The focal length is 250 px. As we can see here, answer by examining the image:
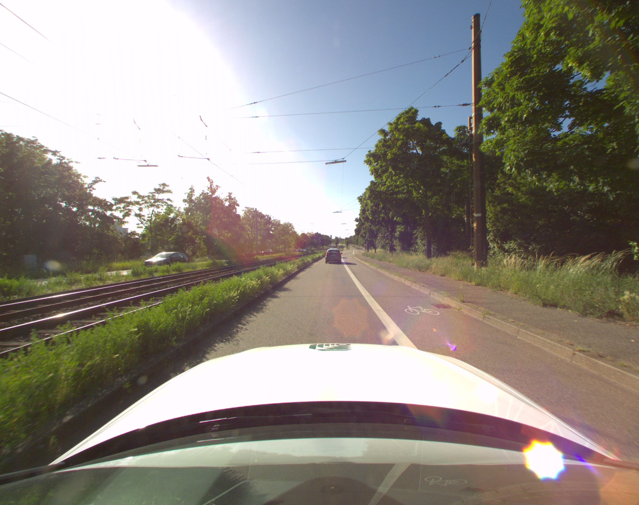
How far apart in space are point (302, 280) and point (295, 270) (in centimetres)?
361

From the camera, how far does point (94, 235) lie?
26.7 meters

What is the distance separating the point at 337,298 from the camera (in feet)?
24.8

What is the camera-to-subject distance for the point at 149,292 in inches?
339

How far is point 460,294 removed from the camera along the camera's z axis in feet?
22.6

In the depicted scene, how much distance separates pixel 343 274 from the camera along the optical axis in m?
15.0

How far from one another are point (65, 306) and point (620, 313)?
40.9 ft

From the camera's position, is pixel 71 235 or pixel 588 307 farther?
pixel 71 235

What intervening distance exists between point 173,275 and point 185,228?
57.5ft

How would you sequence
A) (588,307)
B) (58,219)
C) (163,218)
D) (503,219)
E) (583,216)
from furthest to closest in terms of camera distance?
(163,218) > (58,219) > (503,219) > (583,216) > (588,307)

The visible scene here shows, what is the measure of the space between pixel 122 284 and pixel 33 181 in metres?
21.1

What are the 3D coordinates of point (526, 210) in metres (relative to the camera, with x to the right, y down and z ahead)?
(12.84, -2.54, 15.27)

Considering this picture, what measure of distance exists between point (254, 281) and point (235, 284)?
3.71ft

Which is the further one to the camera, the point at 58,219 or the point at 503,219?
the point at 58,219

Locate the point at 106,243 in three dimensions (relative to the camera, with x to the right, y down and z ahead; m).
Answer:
(-23.08, -0.95, 28.17)

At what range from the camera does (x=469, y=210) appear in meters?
11.4

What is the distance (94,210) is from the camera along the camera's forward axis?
27992 mm

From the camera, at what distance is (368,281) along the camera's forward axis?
11.6m

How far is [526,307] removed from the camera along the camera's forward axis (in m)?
5.59

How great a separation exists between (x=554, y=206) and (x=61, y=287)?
2174 cm

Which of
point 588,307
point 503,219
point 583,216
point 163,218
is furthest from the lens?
point 163,218

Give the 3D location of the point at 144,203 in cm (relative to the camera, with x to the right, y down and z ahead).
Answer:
(-2982, -829, 4411)

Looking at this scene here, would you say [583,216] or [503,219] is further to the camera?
[503,219]
